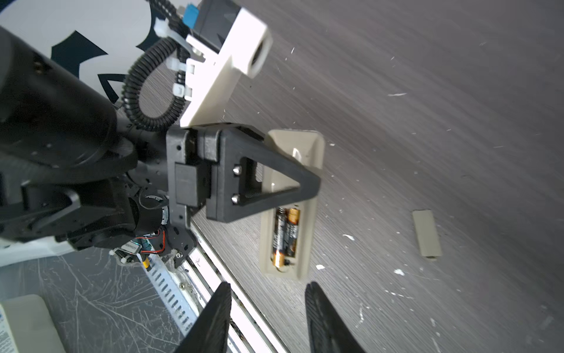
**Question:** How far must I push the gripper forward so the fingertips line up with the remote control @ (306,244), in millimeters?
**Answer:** 70 mm

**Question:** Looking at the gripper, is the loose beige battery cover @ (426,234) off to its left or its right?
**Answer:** right

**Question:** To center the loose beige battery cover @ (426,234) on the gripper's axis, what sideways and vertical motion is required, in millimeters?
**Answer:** right by 214 mm, down by 94 mm

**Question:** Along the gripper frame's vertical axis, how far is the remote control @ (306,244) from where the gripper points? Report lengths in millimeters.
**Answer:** down by 41 mm

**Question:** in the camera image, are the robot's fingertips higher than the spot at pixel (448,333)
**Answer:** yes

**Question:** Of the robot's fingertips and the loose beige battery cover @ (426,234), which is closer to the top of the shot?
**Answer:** the loose beige battery cover @ (426,234)

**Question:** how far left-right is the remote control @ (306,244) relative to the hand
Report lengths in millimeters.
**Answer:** right by 35 mm

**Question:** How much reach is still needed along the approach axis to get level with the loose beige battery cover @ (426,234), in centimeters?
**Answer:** 14 cm

